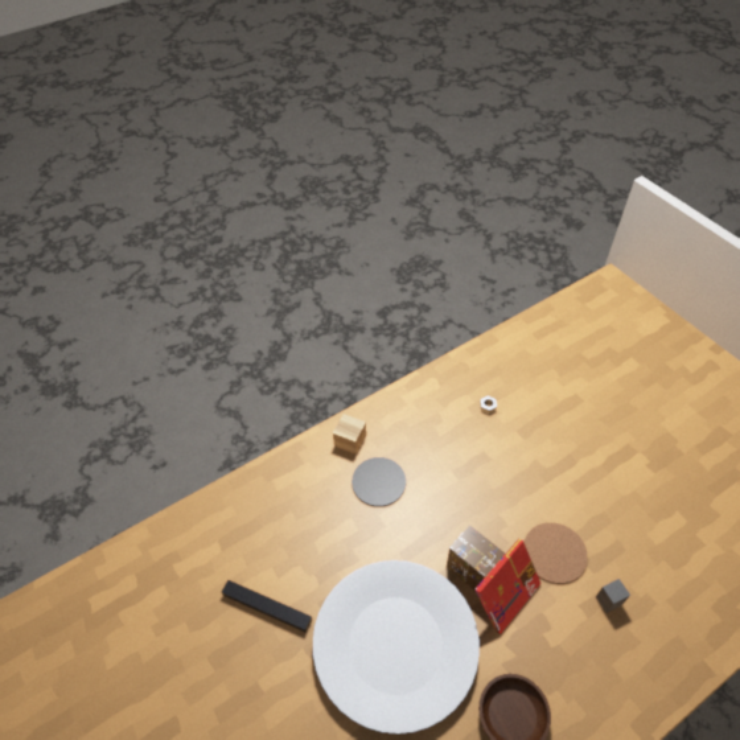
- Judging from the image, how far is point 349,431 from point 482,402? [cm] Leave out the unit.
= 24
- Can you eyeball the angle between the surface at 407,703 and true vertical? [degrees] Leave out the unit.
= 69
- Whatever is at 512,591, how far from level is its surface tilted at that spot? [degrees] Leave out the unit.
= 59
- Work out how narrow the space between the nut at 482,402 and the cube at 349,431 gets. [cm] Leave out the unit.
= 20
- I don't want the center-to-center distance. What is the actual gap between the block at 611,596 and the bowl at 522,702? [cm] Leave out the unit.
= 15
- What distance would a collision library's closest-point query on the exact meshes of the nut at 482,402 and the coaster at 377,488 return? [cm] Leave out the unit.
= 18
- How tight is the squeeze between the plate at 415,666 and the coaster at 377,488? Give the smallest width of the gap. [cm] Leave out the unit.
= 10
